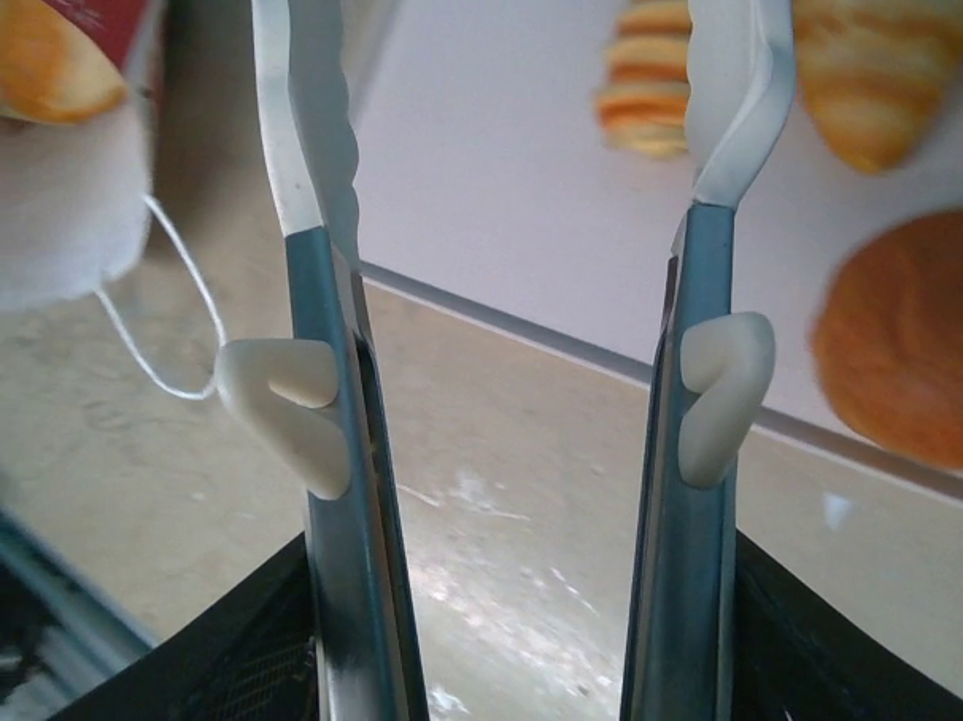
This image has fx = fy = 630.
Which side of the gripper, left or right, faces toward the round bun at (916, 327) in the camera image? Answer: right
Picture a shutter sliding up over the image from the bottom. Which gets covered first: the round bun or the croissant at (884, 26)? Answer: the round bun
